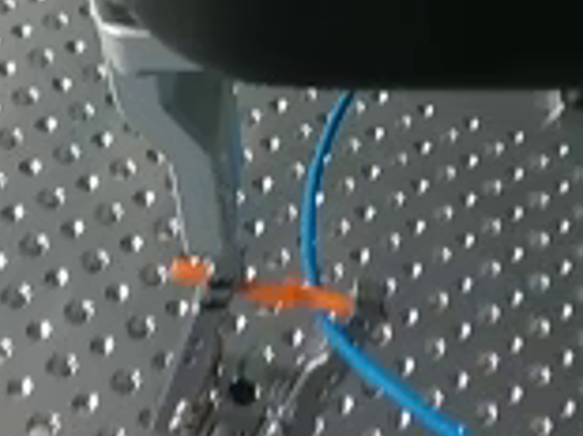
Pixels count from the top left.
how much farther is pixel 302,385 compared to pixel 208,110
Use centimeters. 5.8 cm
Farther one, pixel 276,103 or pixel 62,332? Pixel 276,103
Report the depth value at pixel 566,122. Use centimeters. 48.0 cm
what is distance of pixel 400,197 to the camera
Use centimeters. 43.4 cm
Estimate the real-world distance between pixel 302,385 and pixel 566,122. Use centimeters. 29.0 cm
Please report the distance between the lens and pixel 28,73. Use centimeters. 42.0 cm
